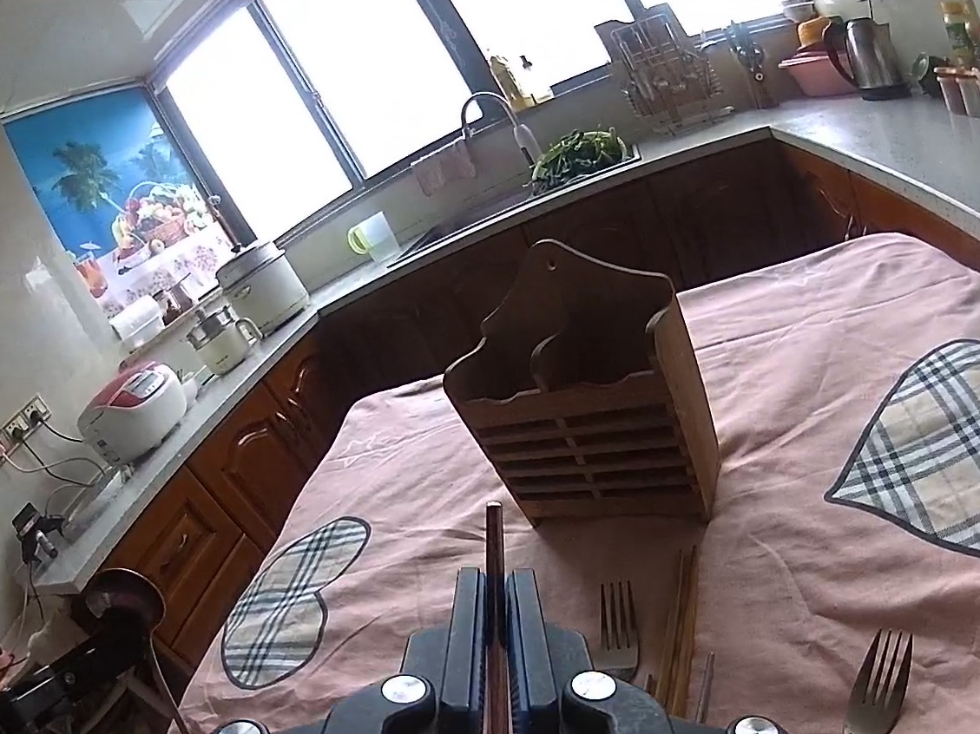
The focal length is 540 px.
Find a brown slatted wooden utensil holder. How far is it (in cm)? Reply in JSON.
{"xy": [581, 388], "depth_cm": 30.1}
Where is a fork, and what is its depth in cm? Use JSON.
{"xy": [875, 701], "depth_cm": 17.7}
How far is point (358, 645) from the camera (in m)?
0.38
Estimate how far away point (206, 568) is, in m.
1.08
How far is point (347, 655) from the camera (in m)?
0.37
